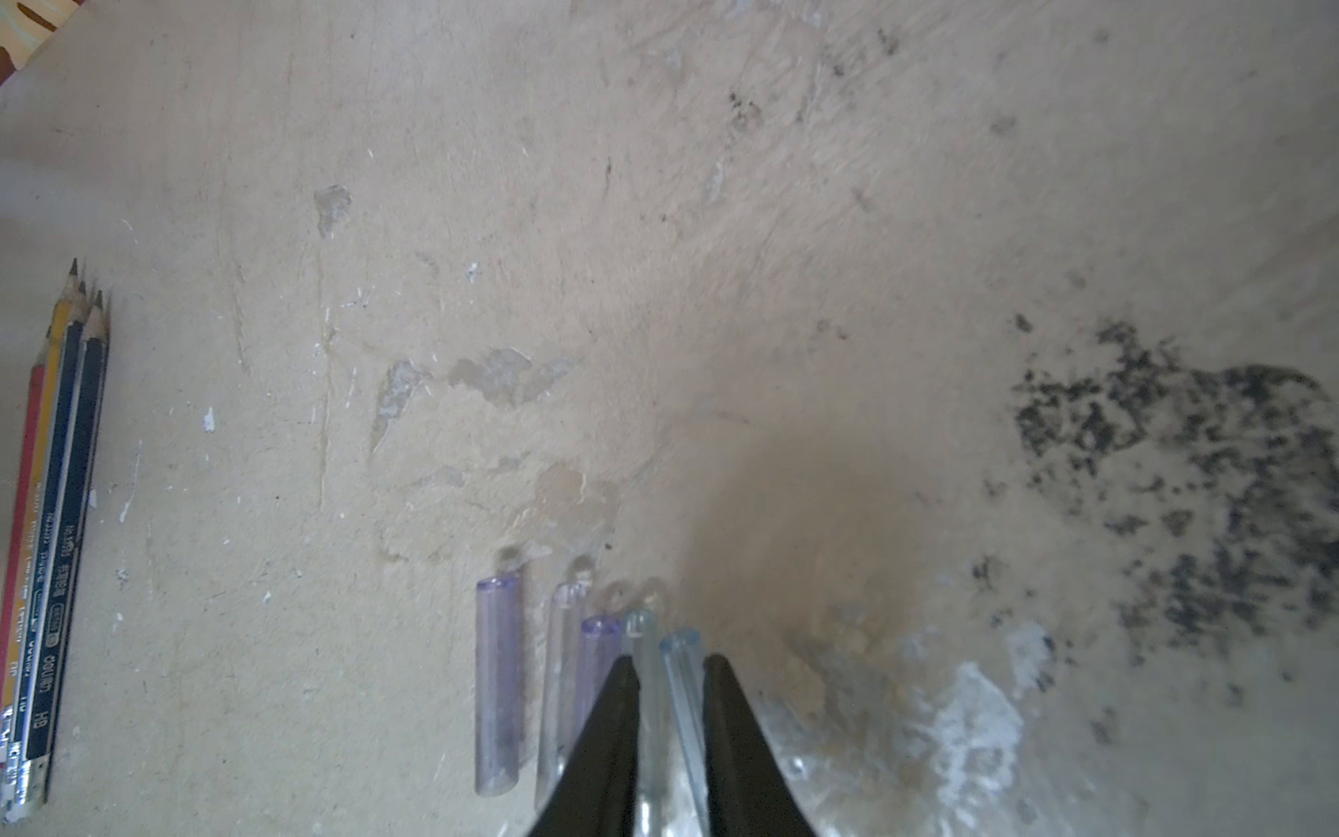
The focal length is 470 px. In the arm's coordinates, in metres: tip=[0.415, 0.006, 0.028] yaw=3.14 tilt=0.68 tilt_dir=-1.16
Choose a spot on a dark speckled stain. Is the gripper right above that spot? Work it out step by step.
Dark speckled stain: at (1195, 506)
Where the gripper would land: (669, 685)
Offset right in the image ≈ 0.096 m
Offset up in the image ≈ 0.034 m
Image right, in the arm's axes = (cos(yaw), sin(yaw)) = (cos(3.14), sin(3.14)) = (-1.000, 0.002)
Image up, in the arm's axes = (-sin(yaw), cos(yaw)) = (-0.002, -1.000)
Move = offset right × image right + offset up × image up = 0.096 × (-1.000, 0.002) + 0.034 × (-0.002, -1.000) = (-0.096, -0.034) m
Goal = tip + move = (0.415, 0.006) + (-0.096, -0.034) = (0.319, -0.028) m
Distance to move = √((-0.096)² + (-0.034)²) = 0.102 m
Lined up (within 0.02 m)? 0.102 ≥ 0.02, so no
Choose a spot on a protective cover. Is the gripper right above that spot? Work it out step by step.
Protective cover: at (500, 687)
Where the gripper would land: (669, 685)
Offset right in the image ≈ -0.052 m
Offset up in the image ≈ -0.012 m
Image right, in the arm's axes = (cos(yaw), sin(yaw)) = (cos(3.14), sin(3.14)) = (-1.000, 0.002)
Image up, in the arm's axes = (-sin(yaw), cos(yaw)) = (-0.002, -1.000)
Move = offset right × image right + offset up × image up = -0.052 × (-1.000, 0.002) + (-0.012) × (-0.002, -1.000) = (0.052, 0.012) m
Goal = tip + move = (0.415, 0.006) + (0.052, 0.012) = (0.467, 0.018) m
Distance to move = √(0.052² + 0.012²) = 0.053 m
Lined up (within 0.02 m)? 0.053 ≥ 0.02, so no
